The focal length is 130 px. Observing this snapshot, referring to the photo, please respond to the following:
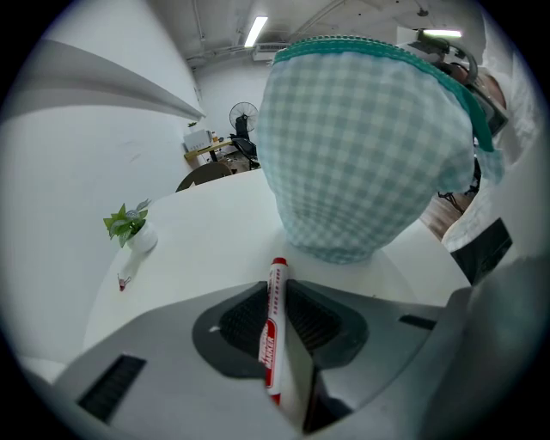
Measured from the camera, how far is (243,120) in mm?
2822

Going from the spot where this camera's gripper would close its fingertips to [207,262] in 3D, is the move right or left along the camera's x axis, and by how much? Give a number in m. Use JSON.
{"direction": "left", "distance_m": 0.092}

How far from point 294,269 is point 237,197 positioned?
0.183 meters

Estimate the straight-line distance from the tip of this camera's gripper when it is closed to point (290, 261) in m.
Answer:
0.025

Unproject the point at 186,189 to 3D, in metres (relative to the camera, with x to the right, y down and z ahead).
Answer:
(-0.268, -0.093, 0.348)

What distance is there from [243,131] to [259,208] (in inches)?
146.10

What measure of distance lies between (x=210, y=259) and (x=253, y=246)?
0.058 m

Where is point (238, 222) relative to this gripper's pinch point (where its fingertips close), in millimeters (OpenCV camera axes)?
(-64, -50, 84)

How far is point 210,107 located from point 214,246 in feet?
14.972

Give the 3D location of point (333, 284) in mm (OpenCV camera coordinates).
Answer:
(52, 58, 106)

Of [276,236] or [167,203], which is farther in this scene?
[167,203]

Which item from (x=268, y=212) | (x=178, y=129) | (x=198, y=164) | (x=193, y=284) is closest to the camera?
(x=193, y=284)

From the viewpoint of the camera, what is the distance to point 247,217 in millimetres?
198

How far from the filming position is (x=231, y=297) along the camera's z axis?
79 millimetres

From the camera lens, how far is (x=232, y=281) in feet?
0.411

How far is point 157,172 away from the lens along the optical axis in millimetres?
741

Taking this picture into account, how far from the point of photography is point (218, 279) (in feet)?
0.422

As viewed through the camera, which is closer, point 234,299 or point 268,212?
point 234,299

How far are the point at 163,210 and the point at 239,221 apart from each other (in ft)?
0.846

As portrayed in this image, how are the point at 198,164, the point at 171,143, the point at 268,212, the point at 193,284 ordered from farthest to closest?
the point at 198,164 > the point at 171,143 > the point at 268,212 > the point at 193,284

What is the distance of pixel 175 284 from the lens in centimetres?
12.8

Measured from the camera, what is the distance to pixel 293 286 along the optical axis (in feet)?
0.332

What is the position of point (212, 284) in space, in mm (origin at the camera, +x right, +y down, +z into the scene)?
(-68, 70, 125)

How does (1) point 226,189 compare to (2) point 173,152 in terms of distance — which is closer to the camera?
(1) point 226,189

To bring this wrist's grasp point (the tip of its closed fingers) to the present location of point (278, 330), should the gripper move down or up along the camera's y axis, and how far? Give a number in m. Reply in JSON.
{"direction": "down", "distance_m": 0.044}

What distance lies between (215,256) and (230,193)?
15.4 centimetres

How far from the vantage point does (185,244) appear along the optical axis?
0.583 ft
